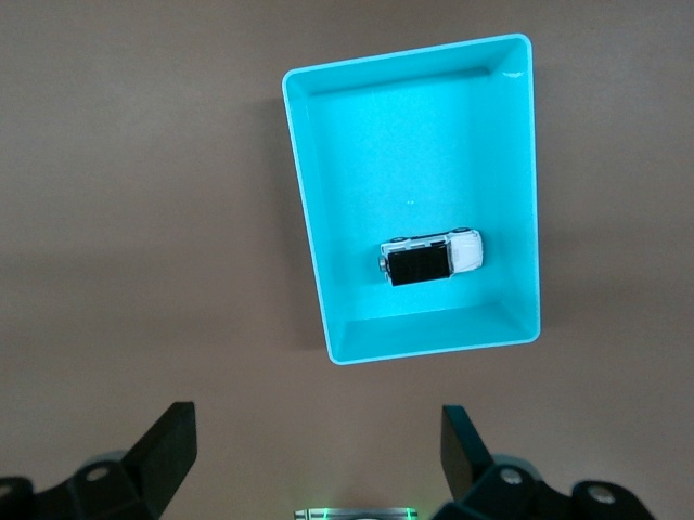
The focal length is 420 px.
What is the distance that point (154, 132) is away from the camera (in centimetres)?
47.1

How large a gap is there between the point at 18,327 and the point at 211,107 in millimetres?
386

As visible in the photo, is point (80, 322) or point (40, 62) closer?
point (40, 62)

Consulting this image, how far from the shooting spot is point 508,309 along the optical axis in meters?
0.48

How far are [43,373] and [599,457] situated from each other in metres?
0.76

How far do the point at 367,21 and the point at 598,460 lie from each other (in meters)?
0.63

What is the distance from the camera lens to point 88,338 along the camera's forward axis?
542 millimetres

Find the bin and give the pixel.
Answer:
(308, 228)

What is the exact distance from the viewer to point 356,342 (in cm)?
46.7

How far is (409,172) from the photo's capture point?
0.47m

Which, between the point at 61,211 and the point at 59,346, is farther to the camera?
the point at 59,346

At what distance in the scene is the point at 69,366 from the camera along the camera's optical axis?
21.79 inches

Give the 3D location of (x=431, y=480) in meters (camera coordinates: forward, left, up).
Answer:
(0.579, -0.113, -0.304)

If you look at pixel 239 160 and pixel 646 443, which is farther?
pixel 646 443

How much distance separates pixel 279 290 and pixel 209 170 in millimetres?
163

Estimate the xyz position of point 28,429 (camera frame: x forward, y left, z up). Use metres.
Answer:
(0.581, 0.449, -0.235)

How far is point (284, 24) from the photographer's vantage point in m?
0.44

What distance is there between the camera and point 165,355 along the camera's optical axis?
0.54 metres
